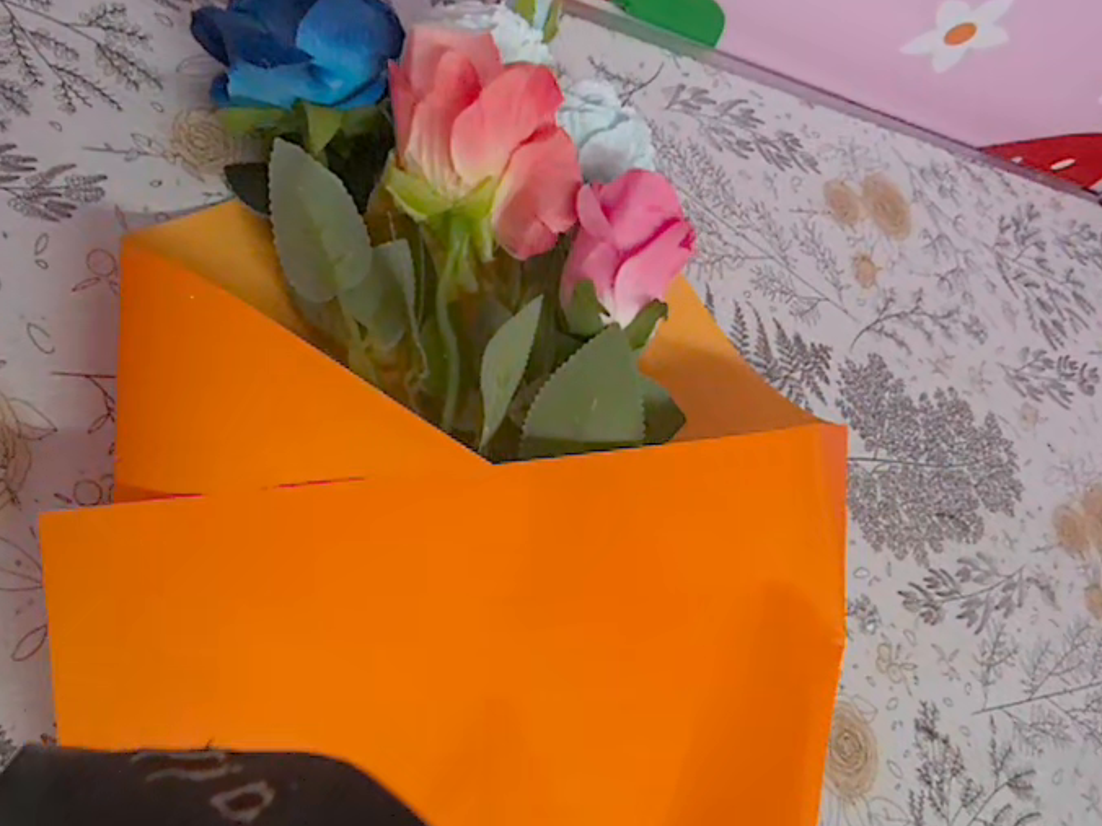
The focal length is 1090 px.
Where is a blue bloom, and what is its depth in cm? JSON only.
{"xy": [307, 38], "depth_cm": 37.6}
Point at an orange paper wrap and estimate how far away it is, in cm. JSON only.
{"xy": [556, 642], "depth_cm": 36.7}
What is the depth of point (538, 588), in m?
0.37
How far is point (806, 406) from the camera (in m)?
0.54
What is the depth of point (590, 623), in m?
0.37
